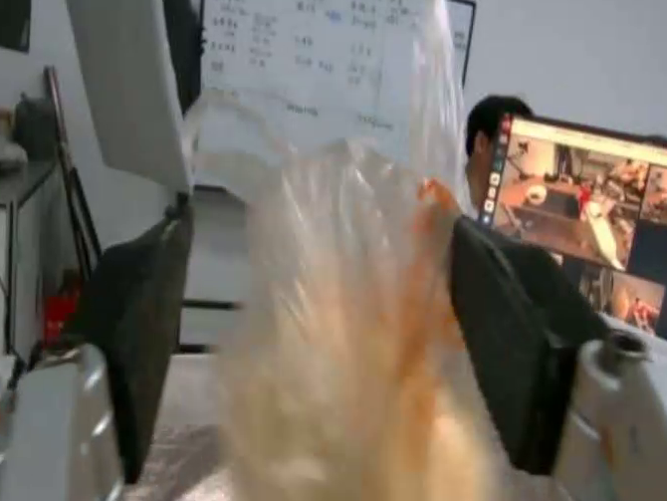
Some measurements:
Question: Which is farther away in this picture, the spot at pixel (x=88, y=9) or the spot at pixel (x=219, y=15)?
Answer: the spot at pixel (x=219, y=15)

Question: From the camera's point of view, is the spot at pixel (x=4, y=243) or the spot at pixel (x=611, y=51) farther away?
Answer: the spot at pixel (x=611, y=51)

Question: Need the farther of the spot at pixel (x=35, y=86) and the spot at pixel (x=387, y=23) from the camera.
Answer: the spot at pixel (x=387, y=23)

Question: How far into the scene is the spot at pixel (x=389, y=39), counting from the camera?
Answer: roughly 3.01m

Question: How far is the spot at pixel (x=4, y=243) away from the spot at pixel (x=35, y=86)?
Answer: roughly 1.23m

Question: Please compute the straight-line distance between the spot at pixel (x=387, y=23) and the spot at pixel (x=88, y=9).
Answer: roughly 1.92m

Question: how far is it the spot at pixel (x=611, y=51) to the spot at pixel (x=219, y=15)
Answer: roughly 2.74m

